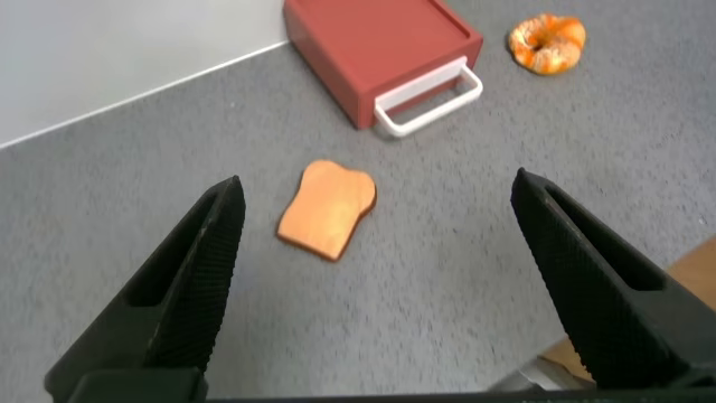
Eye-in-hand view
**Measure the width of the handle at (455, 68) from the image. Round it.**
6 cm

